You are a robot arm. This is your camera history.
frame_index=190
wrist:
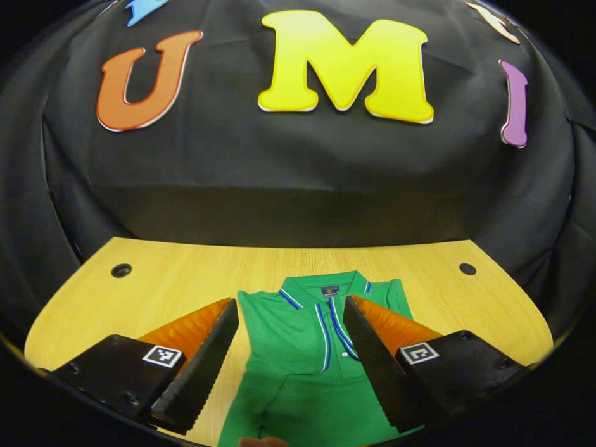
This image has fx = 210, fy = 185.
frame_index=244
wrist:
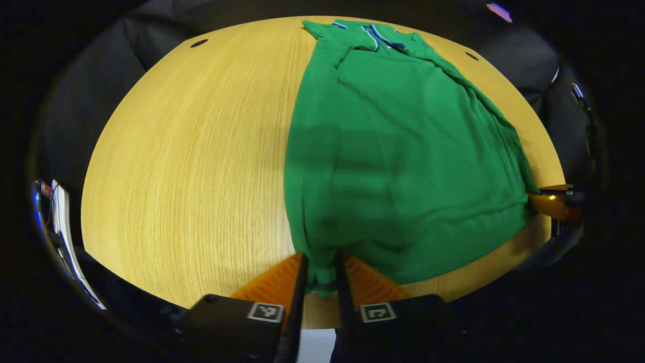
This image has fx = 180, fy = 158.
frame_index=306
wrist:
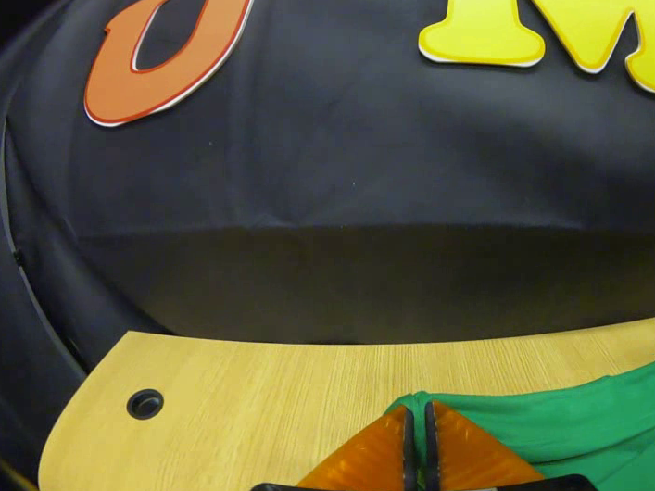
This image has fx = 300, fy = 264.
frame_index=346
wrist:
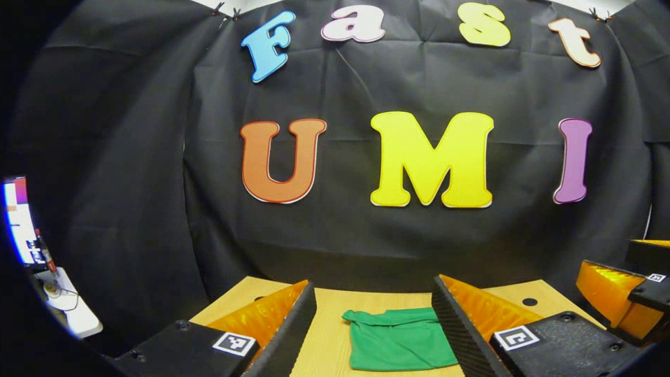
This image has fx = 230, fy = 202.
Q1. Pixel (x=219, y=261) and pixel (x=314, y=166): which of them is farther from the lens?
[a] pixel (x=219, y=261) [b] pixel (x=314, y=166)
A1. a

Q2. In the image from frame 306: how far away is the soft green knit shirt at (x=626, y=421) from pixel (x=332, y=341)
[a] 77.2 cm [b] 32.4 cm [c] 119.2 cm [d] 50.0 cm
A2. b

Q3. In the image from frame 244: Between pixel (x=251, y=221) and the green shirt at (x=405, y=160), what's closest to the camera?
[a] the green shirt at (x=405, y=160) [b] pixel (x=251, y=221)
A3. b

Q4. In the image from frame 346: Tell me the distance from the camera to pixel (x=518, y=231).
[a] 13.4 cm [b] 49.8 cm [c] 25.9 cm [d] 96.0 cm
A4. b

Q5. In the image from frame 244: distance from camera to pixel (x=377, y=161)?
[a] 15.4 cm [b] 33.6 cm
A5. a

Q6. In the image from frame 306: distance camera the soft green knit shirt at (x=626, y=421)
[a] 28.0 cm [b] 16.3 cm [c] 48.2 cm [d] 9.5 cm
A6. d

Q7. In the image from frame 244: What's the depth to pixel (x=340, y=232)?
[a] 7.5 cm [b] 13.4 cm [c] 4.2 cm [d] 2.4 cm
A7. b

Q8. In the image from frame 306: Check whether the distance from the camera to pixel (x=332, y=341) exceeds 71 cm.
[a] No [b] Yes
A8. a

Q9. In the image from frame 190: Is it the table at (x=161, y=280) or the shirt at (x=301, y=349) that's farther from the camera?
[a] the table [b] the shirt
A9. a

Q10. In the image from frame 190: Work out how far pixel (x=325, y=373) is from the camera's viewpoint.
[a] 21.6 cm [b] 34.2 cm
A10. a

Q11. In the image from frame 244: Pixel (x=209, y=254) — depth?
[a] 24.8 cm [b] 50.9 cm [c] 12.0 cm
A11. c

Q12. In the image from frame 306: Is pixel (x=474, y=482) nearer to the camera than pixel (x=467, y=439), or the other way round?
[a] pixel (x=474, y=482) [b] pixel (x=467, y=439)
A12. a

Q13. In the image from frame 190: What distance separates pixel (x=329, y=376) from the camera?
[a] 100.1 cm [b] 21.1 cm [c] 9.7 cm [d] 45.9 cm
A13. b

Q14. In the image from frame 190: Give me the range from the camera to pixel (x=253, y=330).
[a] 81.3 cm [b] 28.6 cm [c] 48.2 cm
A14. b

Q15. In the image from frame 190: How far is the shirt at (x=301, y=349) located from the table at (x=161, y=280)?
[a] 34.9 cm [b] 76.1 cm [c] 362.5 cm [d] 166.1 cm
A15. a

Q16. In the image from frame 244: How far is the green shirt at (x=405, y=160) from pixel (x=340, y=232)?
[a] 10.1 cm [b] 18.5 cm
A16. a

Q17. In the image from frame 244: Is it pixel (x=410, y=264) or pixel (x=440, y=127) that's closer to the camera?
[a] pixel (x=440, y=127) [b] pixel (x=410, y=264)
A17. b

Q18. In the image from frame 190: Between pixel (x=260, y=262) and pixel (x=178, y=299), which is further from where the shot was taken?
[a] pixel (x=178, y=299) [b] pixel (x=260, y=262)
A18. b

